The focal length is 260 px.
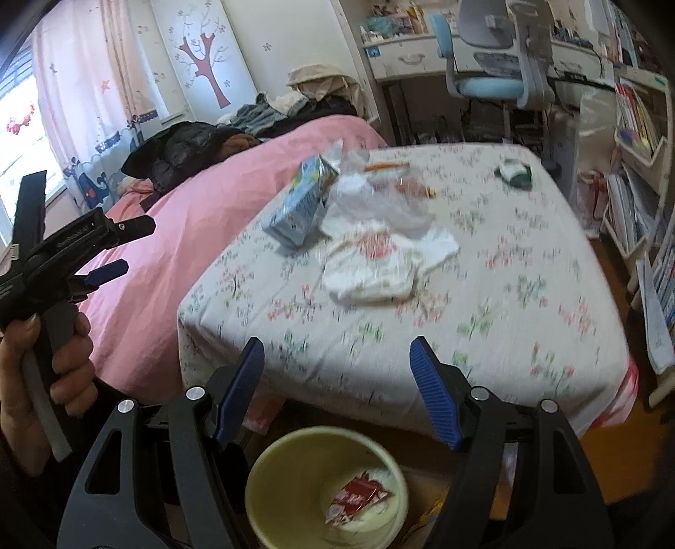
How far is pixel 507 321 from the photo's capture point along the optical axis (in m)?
0.165

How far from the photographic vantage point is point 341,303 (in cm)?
23.8

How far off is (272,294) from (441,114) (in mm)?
1733

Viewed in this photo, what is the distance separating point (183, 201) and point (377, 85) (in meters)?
1.076

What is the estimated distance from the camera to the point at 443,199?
324 millimetres

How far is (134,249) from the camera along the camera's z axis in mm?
454

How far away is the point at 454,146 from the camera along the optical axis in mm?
457

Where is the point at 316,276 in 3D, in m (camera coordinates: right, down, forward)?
(-0.021, 0.002, 0.278)

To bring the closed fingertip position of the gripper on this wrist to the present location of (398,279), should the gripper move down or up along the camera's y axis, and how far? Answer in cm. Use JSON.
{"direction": "up", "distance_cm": 3.2}

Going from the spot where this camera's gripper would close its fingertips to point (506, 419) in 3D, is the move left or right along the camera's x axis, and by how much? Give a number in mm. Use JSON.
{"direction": "right", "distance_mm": 53}

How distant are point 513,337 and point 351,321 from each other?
0.133 metres

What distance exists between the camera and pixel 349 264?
0.775 feet

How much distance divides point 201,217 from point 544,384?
0.548m

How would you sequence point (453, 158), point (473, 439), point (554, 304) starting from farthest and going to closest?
1. point (453, 158)
2. point (554, 304)
3. point (473, 439)

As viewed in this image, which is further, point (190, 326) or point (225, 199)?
point (225, 199)

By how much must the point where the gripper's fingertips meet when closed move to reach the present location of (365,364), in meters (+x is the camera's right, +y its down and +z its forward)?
(0.021, 0.030, 0.056)

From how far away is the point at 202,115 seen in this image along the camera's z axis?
1.435 m

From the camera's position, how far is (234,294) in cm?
29.1

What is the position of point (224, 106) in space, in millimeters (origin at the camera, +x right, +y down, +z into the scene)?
(-730, -1099, 1330)

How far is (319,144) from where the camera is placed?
66.5cm

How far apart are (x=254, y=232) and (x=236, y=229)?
0.235 feet

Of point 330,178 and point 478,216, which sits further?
point 330,178

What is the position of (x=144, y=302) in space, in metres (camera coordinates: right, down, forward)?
(-0.302, 0.044, 0.328)

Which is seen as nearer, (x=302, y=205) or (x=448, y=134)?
(x=302, y=205)

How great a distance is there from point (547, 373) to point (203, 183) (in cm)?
79.7

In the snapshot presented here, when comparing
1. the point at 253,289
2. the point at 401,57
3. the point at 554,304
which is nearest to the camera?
the point at 554,304

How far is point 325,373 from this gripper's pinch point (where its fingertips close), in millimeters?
87
